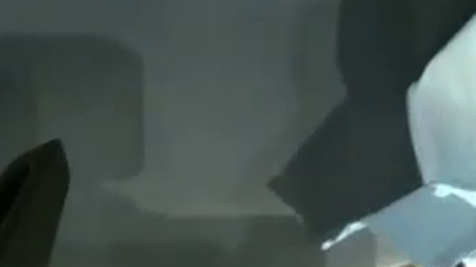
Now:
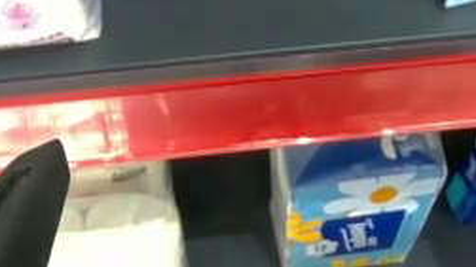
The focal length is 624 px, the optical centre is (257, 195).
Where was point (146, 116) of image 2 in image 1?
out of view
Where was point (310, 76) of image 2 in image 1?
out of view
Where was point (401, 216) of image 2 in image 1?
hidden
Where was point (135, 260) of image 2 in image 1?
out of view
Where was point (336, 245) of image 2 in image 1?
hidden
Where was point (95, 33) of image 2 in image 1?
out of view
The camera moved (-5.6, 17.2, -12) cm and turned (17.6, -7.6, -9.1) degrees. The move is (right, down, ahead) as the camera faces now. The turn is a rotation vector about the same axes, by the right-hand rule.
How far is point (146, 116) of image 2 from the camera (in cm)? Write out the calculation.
Same point in image 1: out of view, so can't triangulate
Depth by eye ~ 29.5 cm
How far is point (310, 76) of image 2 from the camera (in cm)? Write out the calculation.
Same point in image 1: out of view, so can't triangulate
Depth by eye ~ 29.4 cm
